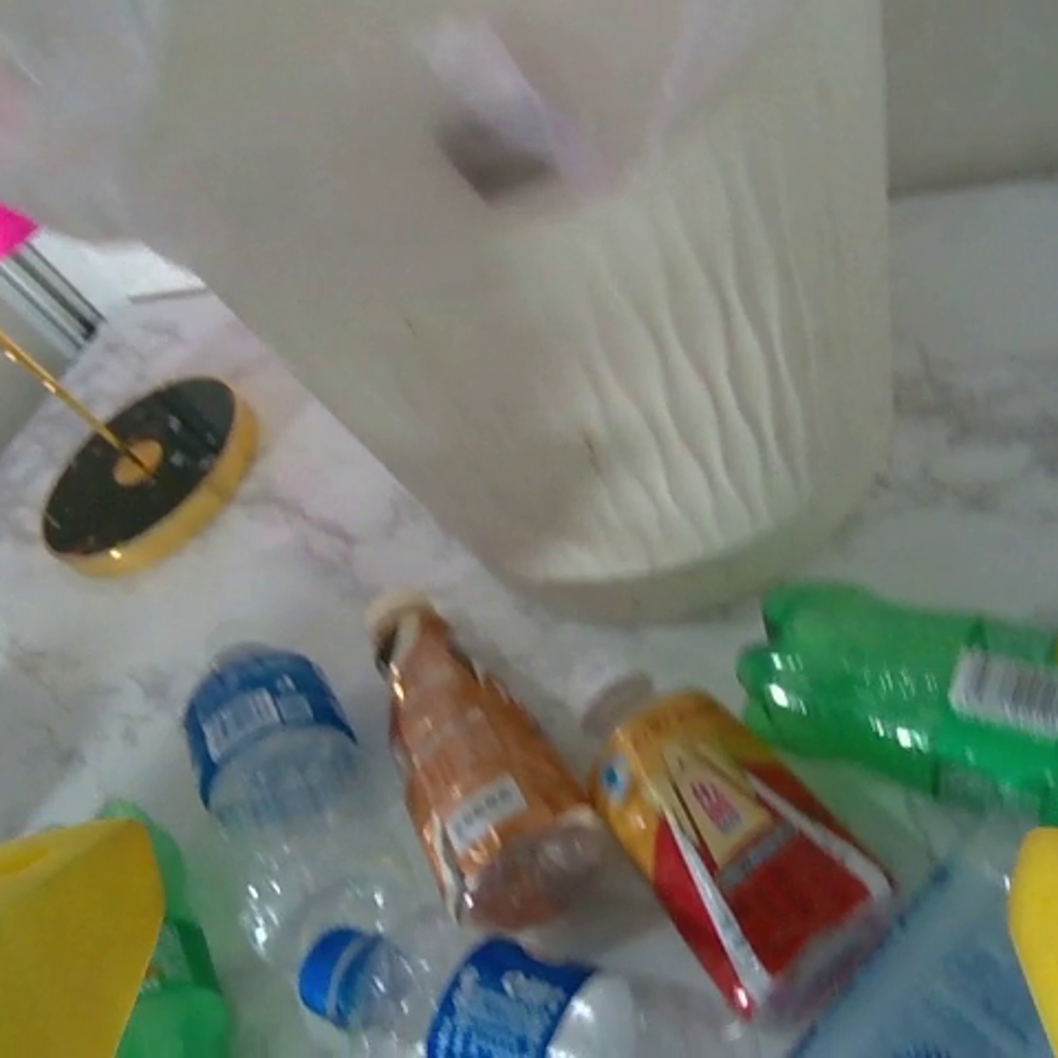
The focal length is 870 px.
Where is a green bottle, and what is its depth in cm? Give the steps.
Location: (979, 710)
Opposite edges: (1000, 804), (1039, 628)
Size in the image = √((1039 − 1000)² + (804 − 628)²) = 180 px
Actual size ≈ 5.3 cm
Distance = focal length × actual size / size in the image = 870 × 5.3 / 180 = 25.6 cm
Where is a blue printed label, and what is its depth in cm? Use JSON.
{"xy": [263, 693], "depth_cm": 35.1}
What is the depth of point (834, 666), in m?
0.274
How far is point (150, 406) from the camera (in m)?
0.597
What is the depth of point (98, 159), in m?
0.166
